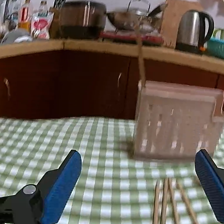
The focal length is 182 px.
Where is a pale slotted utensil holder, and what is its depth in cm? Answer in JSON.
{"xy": [174, 122], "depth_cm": 31.8}
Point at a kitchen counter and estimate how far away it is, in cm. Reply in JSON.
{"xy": [109, 45], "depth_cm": 73.8}
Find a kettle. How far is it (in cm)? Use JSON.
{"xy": [194, 31], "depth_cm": 81.3}
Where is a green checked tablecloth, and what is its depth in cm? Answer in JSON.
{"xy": [21, 151], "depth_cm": 30.8}
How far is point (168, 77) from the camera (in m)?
0.719
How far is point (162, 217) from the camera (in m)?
0.226
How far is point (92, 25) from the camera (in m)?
0.925
